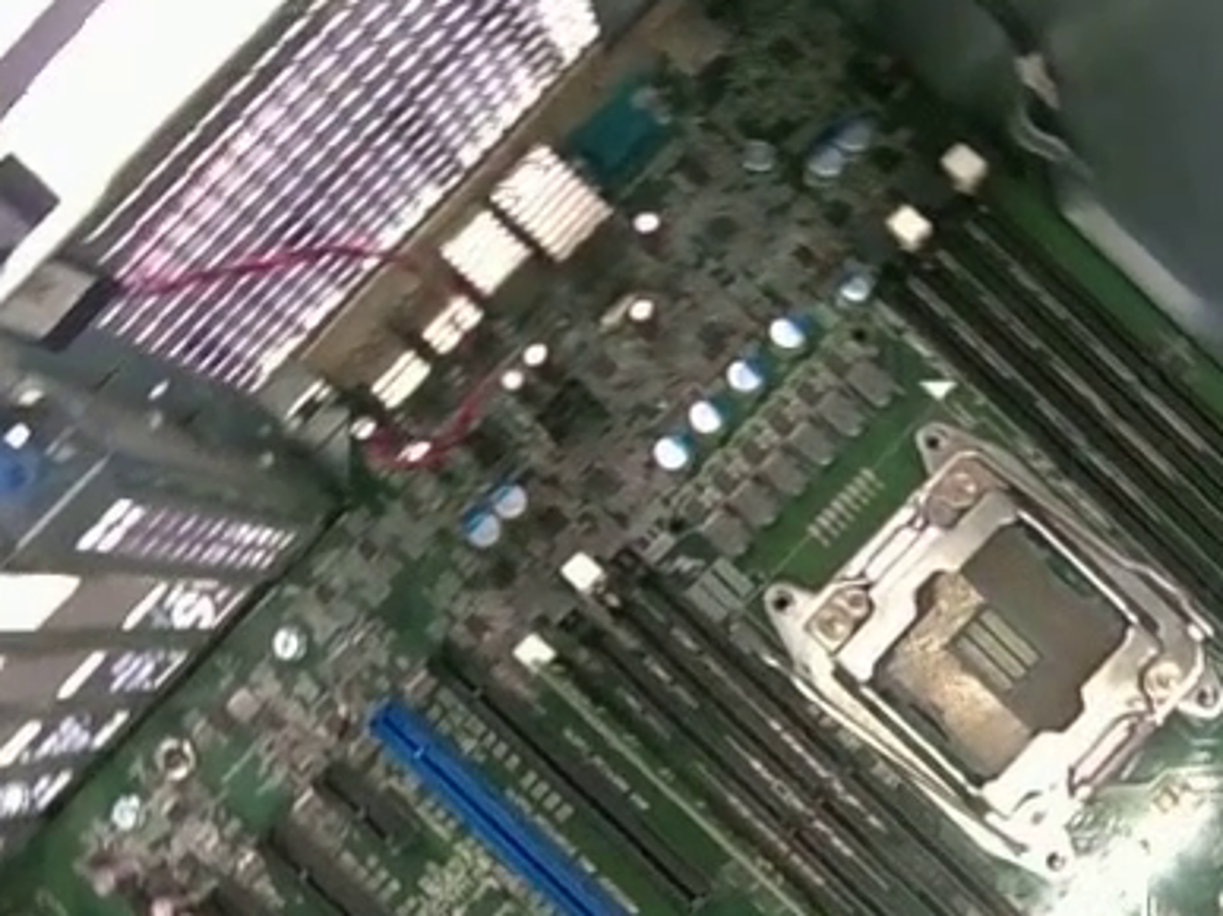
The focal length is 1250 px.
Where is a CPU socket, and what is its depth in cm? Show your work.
Pixel: (993, 645)
Endpoints: (872, 540), (1129, 755)
Apparent size = √((1129 - 872)² + (755 - 540)²) = 335 px
Actual size ≈ 8.4 cm
Depth = focal length × actual size / apparent size = 1250 × 8.4 / 335 = 31.3 cm
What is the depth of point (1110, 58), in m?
0.249
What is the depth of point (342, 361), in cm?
29.5
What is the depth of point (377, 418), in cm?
31.4
